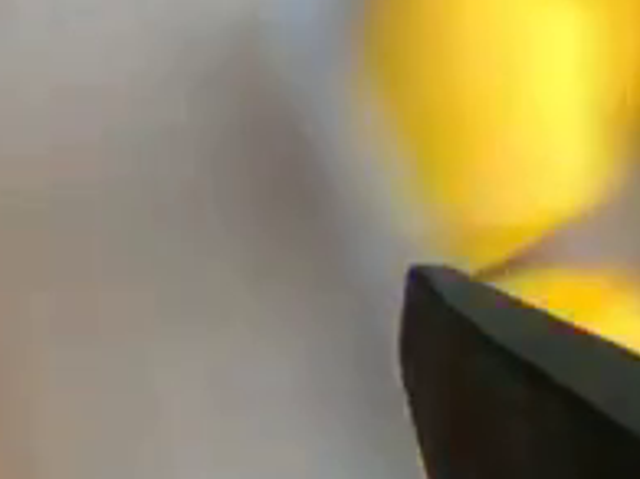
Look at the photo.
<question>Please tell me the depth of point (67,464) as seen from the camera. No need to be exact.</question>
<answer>24 cm</answer>
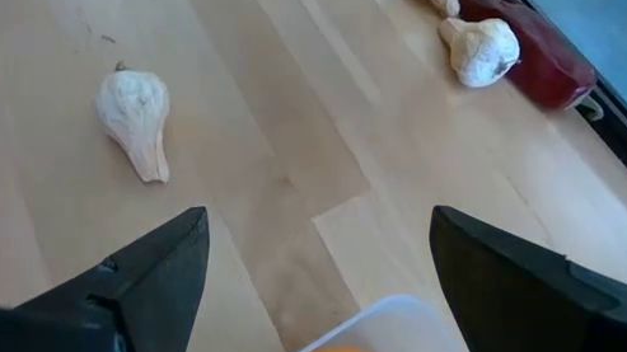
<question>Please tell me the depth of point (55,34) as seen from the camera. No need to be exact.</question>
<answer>26 cm</answer>
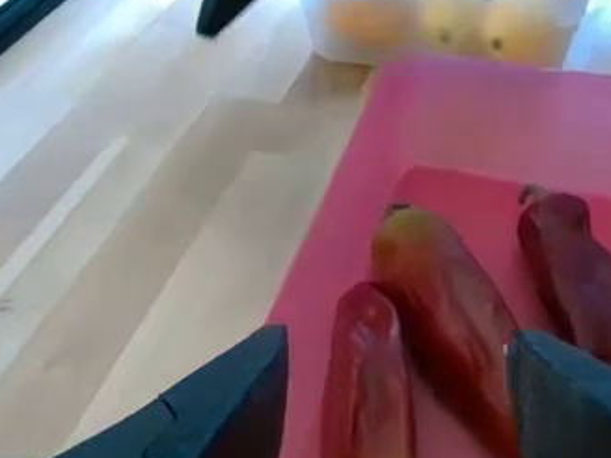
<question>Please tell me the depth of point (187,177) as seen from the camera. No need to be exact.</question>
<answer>37 cm</answer>
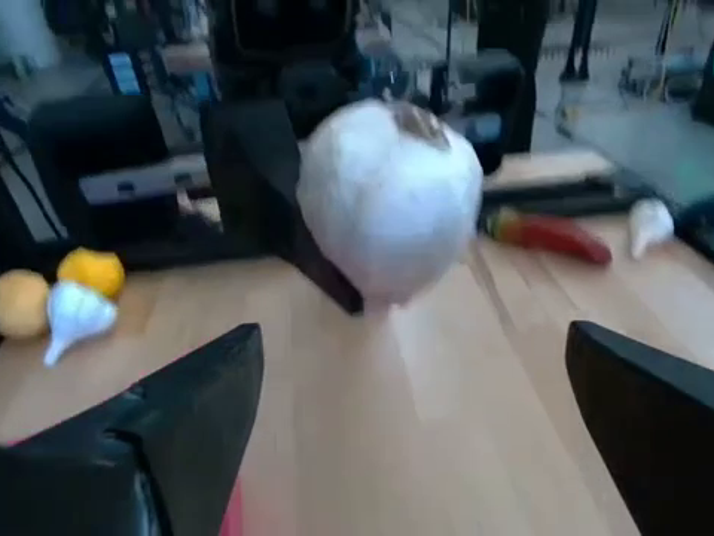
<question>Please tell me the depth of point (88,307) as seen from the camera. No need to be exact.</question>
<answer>45 cm</answer>
